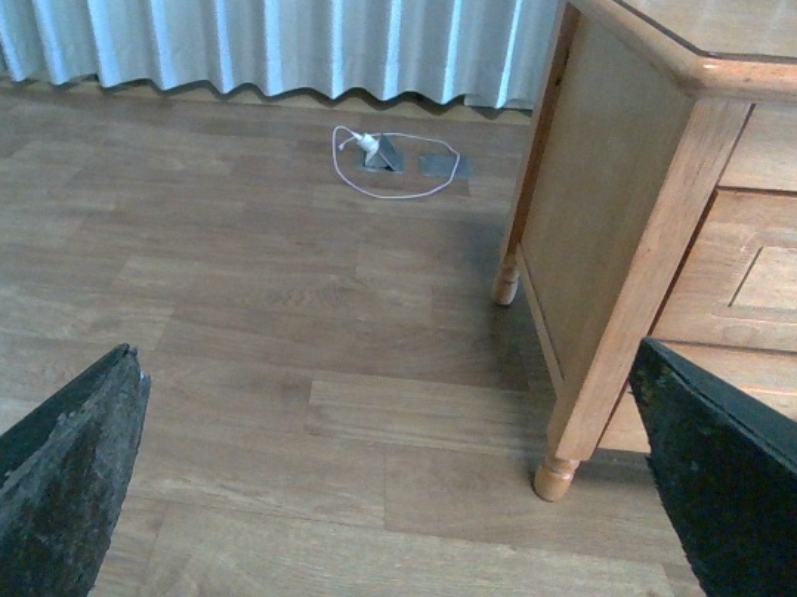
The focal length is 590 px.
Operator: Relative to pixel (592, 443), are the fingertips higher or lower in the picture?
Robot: higher
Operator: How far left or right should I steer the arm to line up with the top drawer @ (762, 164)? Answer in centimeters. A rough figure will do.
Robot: right by 30 centimeters
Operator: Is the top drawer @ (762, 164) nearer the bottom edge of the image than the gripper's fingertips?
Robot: no
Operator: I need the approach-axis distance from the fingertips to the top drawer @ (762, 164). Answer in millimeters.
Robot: approximately 313 millimeters
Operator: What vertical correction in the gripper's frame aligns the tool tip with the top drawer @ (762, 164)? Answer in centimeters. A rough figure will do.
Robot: down by 9 centimeters
